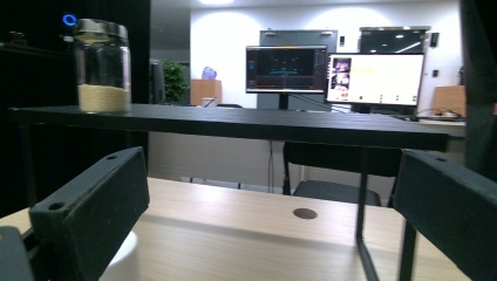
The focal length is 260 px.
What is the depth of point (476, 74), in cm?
109.8
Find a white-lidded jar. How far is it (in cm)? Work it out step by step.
Position in the image: (102, 54)
Opposite edges: (100, 20), (104, 112)
Size in pixels = √((104 - 100)² + (112 - 20)²) = 92 px
Real size ≈ 10.3 cm
Depth = focal length × real size / size in pixels = 260 × 10.3 / 92 = 29.1 cm
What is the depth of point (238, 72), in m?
4.802
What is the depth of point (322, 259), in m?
0.386
